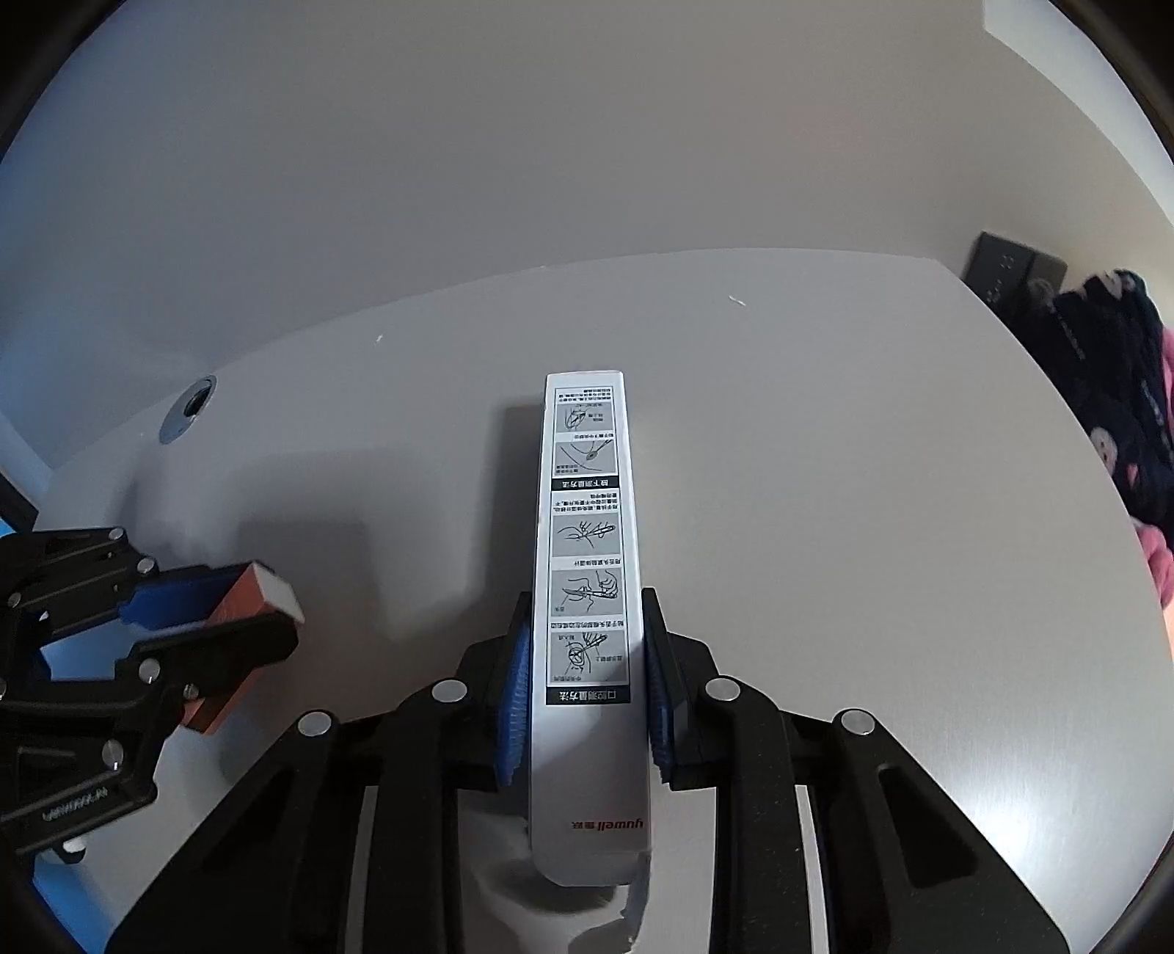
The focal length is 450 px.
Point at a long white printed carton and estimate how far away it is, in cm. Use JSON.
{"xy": [588, 558], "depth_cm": 11.1}
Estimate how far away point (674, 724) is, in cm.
7.4
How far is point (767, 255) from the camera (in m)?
0.237
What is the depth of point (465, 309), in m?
0.229
